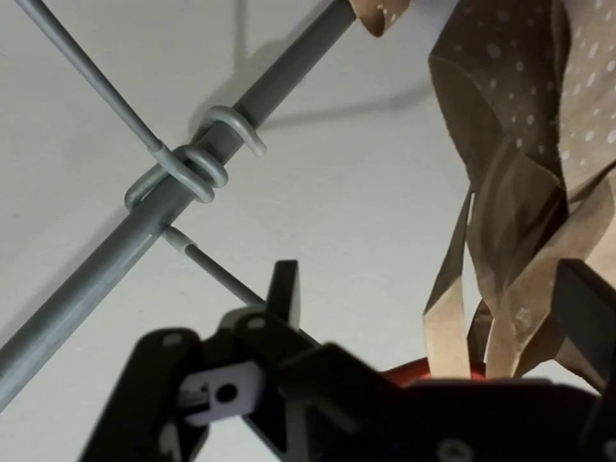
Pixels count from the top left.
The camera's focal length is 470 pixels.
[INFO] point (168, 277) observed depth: 50.8 centimetres
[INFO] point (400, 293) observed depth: 65.2 centimetres
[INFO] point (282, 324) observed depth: 11.7 centimetres
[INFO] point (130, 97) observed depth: 50.6 centimetres
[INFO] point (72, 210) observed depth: 47.5 centimetres
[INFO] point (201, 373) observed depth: 11.0 centimetres
